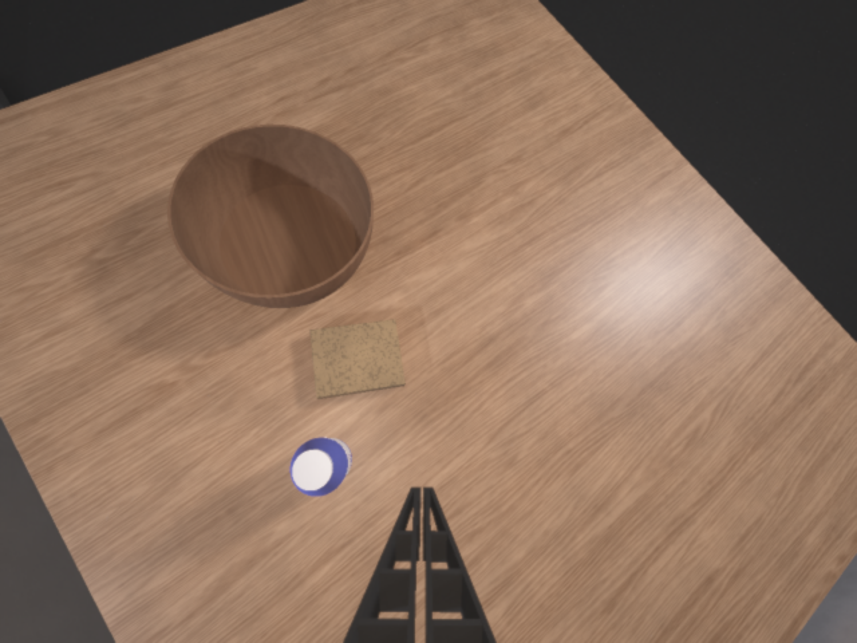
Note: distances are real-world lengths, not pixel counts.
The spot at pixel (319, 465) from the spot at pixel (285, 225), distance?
13.0 inches.
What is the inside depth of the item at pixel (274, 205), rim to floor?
3.3 inches.
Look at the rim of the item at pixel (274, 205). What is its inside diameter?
8.2 inches.
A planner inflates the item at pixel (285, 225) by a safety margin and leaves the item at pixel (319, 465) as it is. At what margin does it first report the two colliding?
5.7 inches.
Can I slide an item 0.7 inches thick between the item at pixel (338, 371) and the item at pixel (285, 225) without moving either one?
Yes.
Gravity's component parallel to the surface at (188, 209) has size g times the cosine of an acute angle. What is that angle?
8 deg.
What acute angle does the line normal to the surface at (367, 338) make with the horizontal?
90 deg.
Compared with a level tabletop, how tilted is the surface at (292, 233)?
0 deg.
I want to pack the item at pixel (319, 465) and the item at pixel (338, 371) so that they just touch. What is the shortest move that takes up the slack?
1.8 inches.
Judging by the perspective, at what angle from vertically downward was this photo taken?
18 deg.
